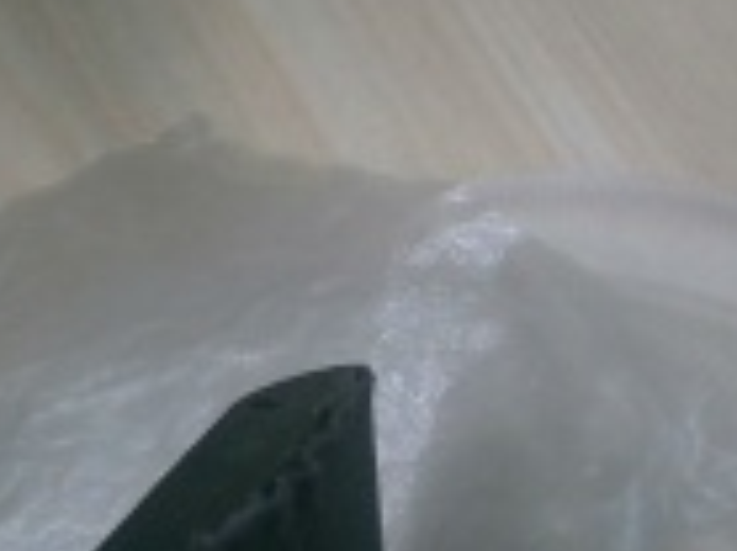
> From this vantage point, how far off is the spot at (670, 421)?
About 133mm
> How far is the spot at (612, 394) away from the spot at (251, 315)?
About 53mm
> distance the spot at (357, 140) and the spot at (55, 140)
About 46mm
